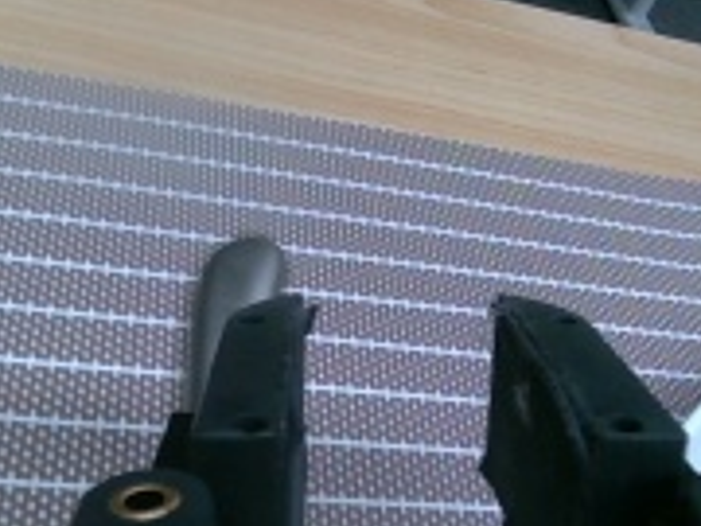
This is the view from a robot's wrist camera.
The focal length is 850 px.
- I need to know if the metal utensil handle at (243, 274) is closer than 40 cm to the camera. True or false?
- True.
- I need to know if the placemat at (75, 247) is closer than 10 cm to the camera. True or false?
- False.
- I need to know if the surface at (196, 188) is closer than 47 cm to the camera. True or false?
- True.
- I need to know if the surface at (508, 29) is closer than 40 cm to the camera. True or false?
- True.
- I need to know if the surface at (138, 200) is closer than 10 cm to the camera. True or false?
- False.
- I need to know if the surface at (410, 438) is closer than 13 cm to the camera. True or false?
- False.
